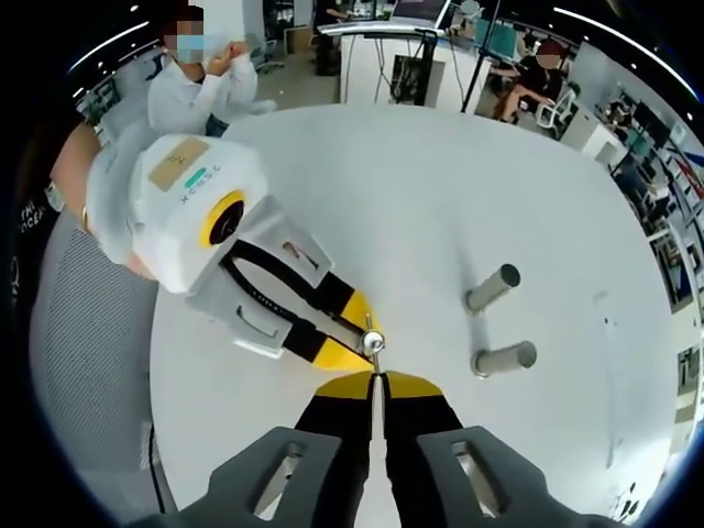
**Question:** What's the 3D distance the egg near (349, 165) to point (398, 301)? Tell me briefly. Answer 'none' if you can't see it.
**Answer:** none

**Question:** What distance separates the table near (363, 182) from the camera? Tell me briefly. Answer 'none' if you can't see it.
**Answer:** The depth of the table near (363, 182) is 26.6cm.

